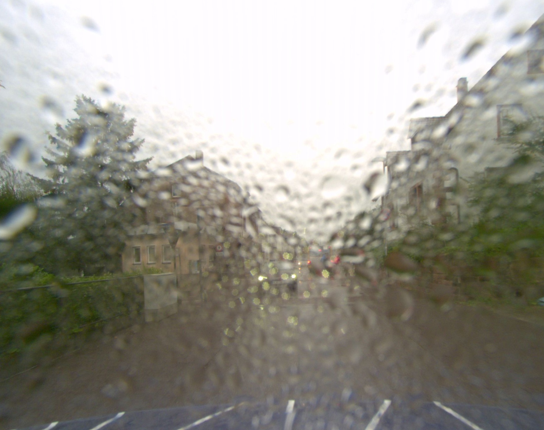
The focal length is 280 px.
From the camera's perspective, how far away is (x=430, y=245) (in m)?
9.94

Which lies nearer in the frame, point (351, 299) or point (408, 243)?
point (351, 299)

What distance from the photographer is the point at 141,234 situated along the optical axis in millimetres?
23118

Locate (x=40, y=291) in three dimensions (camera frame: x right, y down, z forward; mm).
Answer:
(-3714, 1255, 4740)

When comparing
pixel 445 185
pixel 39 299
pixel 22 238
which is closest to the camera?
pixel 39 299

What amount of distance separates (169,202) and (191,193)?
2268 millimetres

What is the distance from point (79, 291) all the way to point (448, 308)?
8626mm

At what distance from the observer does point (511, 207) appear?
10396mm

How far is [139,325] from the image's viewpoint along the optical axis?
666 cm

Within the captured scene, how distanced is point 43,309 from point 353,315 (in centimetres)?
645

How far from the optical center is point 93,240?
23861mm

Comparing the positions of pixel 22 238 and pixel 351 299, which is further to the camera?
pixel 22 238

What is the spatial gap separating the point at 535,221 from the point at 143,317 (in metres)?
12.6

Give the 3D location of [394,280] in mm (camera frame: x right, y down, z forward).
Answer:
(5923, 3128, 12926)

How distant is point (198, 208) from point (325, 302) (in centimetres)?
2045

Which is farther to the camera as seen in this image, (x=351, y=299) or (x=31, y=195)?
(x=31, y=195)

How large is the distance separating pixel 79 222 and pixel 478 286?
2537 cm

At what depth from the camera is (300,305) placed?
29.8 feet

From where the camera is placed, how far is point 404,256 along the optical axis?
444 inches

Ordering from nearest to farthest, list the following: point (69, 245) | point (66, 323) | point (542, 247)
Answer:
1. point (66, 323)
2. point (542, 247)
3. point (69, 245)

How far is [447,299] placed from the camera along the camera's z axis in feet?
26.2

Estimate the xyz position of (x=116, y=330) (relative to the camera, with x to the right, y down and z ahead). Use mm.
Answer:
(-3191, 2406, 5811)

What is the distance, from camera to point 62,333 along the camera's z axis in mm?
4633
